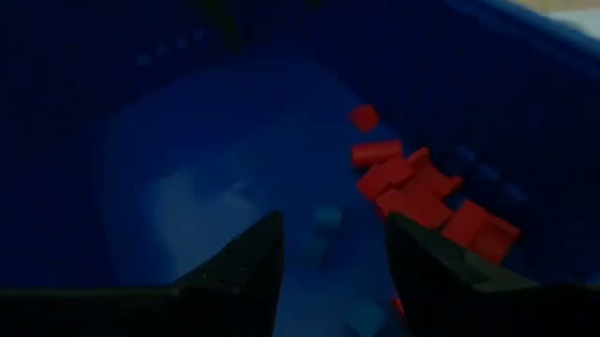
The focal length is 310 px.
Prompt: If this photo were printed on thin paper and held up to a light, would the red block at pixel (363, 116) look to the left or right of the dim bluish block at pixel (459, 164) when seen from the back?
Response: Right.

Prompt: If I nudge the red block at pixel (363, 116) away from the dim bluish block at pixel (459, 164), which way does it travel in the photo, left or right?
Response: Left.

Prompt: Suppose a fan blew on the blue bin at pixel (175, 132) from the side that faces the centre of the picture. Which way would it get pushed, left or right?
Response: Left.

